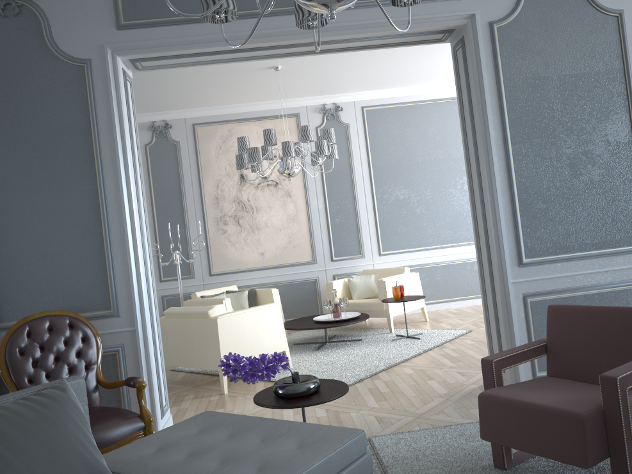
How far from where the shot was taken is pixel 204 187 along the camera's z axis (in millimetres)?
6783

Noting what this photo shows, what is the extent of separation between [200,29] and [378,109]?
404 cm

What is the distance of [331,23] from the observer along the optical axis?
3.23 meters

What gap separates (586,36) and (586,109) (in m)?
0.43

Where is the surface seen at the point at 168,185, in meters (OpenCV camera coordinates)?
(-1.76, -0.62, 6.75)

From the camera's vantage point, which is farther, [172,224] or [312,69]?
[172,224]

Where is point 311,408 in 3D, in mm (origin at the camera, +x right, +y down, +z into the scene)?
(-28, 1061, 3528)

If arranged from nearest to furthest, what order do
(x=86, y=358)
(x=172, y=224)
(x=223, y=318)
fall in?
1. (x=86, y=358)
2. (x=223, y=318)
3. (x=172, y=224)

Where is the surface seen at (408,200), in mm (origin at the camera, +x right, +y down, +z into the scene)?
(1129, -448, 6961)

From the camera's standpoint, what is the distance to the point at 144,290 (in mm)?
3167

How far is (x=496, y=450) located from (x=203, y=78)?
4449mm

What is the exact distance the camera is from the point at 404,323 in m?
6.24

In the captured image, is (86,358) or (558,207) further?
(558,207)

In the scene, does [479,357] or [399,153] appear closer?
[479,357]

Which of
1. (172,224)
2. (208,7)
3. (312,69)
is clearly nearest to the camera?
(208,7)

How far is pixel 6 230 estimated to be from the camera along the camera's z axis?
3.10 m

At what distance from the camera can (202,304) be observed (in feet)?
19.2

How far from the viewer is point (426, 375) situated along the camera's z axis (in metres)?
3.98

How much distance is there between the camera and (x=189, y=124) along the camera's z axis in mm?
6777

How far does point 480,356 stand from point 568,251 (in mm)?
1342

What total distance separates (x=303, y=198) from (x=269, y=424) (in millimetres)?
4873

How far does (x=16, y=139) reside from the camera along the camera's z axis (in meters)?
3.10

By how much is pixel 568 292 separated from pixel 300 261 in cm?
390
